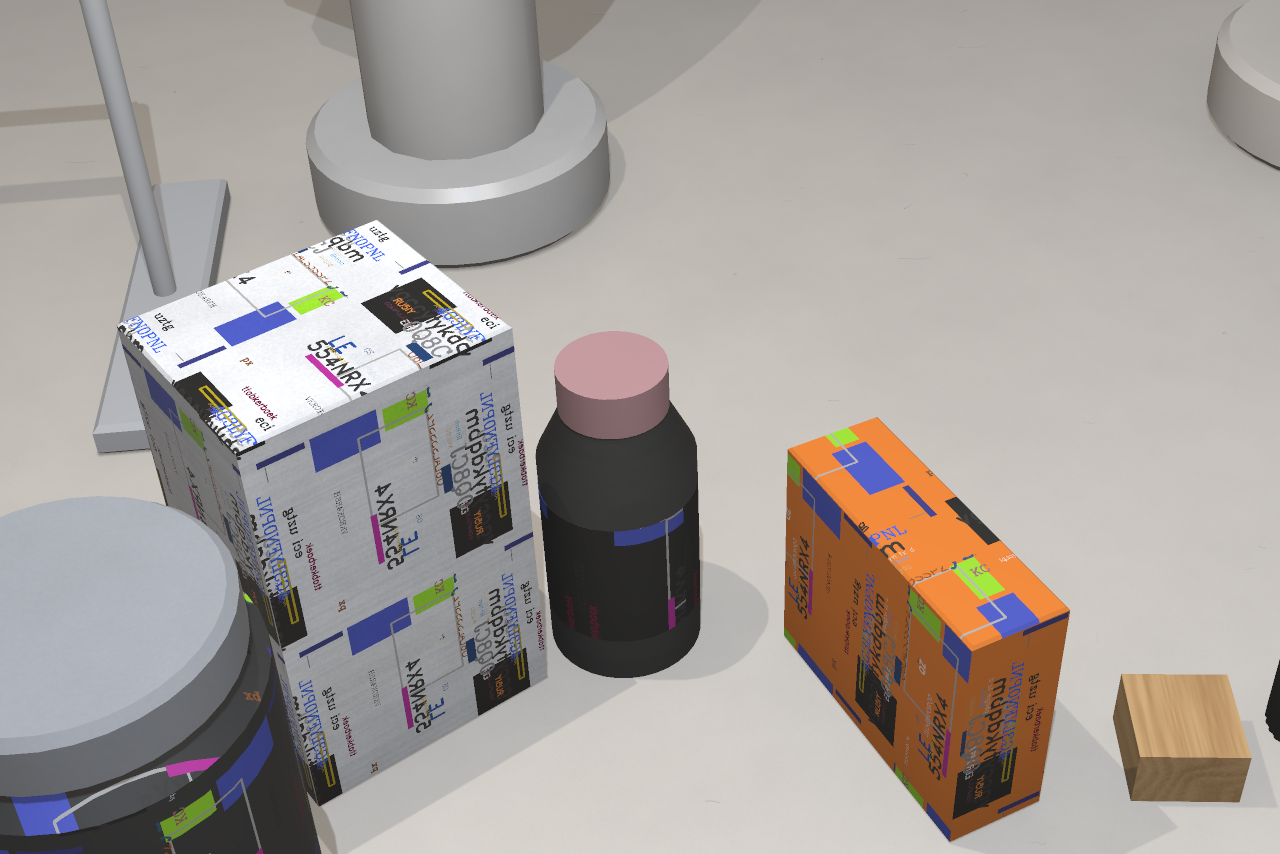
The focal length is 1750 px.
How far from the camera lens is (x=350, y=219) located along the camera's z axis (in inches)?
26.32

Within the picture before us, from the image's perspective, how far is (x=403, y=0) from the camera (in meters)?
0.62

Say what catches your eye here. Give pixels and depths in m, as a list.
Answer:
- bottle (619,509): 0.461 m

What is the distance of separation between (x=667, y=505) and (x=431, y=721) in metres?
0.09

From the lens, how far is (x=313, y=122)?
69.4 cm

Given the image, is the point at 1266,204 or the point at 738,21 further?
the point at 738,21

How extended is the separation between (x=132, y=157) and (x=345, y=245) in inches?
7.28

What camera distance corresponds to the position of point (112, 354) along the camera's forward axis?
2.023 ft

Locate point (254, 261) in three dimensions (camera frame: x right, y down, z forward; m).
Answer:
(-0.149, -0.064, 0.679)

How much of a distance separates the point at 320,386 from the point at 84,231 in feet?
1.10

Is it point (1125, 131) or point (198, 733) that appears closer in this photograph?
point (198, 733)

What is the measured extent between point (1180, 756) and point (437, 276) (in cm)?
22.6

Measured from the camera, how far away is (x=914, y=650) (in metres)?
0.43

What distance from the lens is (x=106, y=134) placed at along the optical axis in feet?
2.50

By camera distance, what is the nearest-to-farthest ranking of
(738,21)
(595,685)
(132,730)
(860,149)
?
(132,730) → (595,685) → (860,149) → (738,21)

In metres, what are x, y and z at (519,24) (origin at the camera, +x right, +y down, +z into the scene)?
(-0.045, -0.149, 0.648)

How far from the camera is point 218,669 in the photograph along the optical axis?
1.037ft

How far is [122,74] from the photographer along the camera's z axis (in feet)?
1.93
